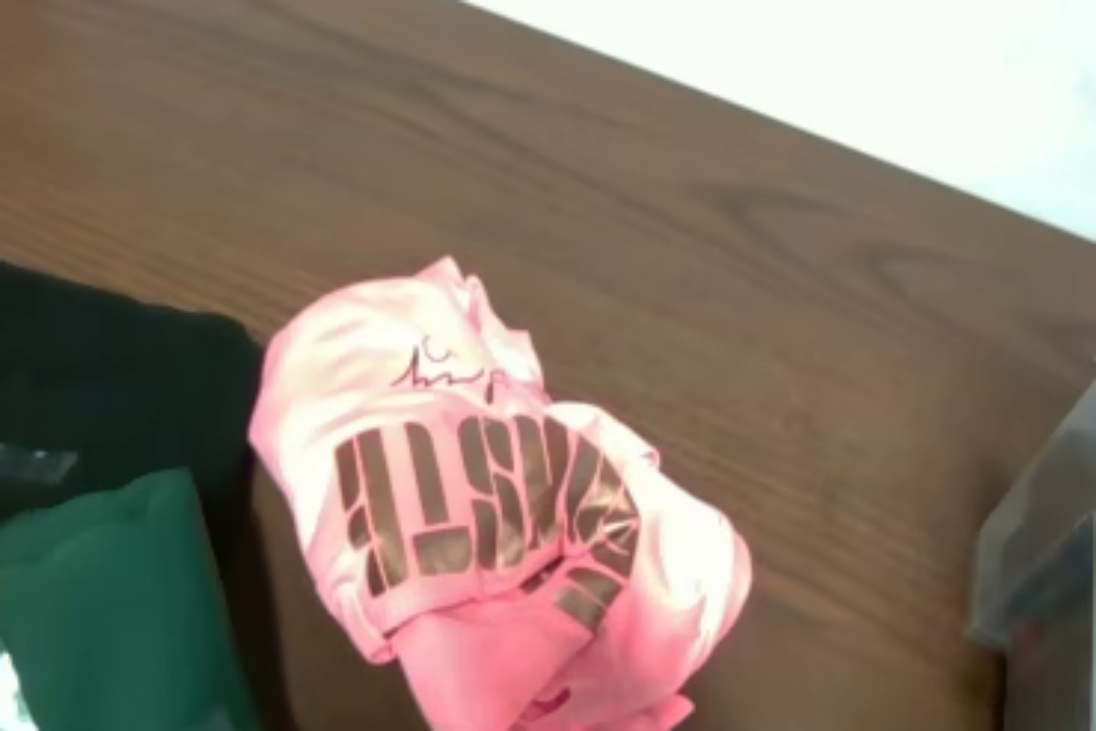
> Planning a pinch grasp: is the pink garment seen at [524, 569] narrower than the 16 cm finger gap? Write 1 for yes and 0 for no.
1
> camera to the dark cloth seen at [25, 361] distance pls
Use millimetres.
332 mm
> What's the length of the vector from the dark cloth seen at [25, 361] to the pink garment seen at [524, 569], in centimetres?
18.7 cm
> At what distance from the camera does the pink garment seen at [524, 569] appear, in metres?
0.321 m
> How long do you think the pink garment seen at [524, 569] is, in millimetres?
209 mm
